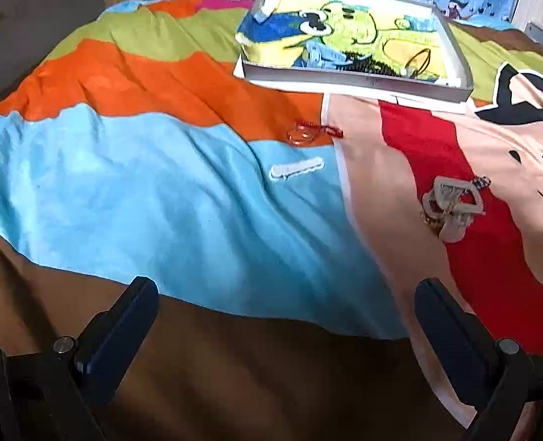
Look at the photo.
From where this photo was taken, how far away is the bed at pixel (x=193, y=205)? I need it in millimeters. 233 millimeters.
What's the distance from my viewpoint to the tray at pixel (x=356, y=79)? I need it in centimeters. 36.6 centimeters.
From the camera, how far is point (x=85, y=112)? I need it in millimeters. 289 millimeters.
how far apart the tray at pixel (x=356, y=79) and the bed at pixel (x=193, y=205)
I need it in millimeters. 283 millimeters.
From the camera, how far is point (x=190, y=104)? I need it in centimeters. 33.4 centimeters.
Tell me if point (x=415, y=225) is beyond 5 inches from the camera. Yes.
